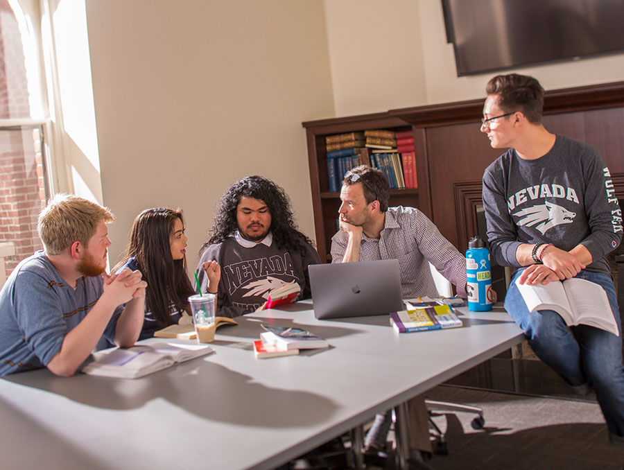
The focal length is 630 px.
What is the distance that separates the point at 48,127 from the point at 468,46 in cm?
254

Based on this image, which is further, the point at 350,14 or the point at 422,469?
the point at 350,14

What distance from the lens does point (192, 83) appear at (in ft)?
12.3

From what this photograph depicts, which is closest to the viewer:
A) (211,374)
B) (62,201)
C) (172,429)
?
(172,429)

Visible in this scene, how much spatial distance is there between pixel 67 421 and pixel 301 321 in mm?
881

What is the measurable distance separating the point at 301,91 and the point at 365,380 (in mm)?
3379

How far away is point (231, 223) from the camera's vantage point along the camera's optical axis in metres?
2.95

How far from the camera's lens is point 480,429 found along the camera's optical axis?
8.41 ft

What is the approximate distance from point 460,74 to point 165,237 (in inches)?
96.3

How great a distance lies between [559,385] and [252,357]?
1958 mm

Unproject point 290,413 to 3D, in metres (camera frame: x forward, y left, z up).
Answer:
(1.23, 0.04, -0.35)

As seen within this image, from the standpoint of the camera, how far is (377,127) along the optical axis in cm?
421

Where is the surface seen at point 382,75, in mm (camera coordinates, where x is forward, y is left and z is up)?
(4488, -498, 1126)

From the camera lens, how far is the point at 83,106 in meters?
3.25

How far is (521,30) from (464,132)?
701mm

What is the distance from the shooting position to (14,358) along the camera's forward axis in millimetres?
1698

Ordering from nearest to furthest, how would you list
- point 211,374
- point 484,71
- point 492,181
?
point 211,374 → point 492,181 → point 484,71

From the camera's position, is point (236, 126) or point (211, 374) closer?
point (211, 374)

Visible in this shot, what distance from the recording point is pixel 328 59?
474 cm

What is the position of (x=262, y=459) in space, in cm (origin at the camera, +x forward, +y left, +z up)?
(104, 8, -37)

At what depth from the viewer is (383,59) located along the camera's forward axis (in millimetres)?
4465

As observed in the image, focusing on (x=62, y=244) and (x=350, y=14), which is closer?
(x=62, y=244)

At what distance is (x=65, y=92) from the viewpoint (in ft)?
10.8
